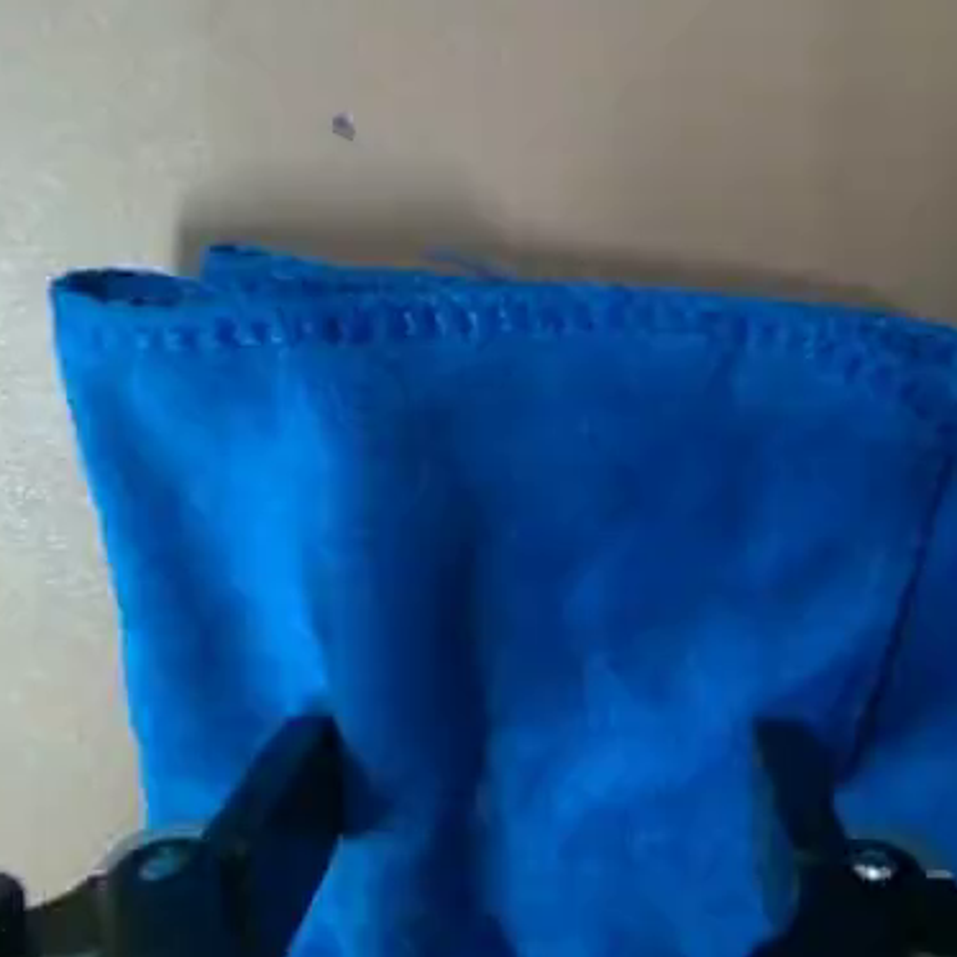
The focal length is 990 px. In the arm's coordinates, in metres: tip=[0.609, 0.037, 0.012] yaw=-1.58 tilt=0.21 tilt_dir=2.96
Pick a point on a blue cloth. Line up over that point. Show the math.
Blue cloth: pixel (556, 533)
Where the gripper would land: (547, 750)
Error right in the image ≈ 0.003 m
Error up in the image ≈ 0.040 m
Image right, in the arm's axes = (cos(yaw), sin(yaw)) = (cos(-1.58), sin(-1.58)) = (-0.009, -1.000)
Image up, in the arm's axes = (-sin(yaw), cos(yaw)) = (1.000, -0.009)
Move = error right × image right + error up × image up = 0.003 × (-0.009, -1.000) + 0.040 × (1.000, -0.009) = (0.040, -0.003) m
Target = tip + move = (0.609, 0.037) + (0.040, -0.003) = (0.649, 0.034) m
Length of the move = √(0.040² + (-0.003)²) = 0.040 m
Lined up before moving (within 0.02 m)? 0.040 ≥ 0.02, so no
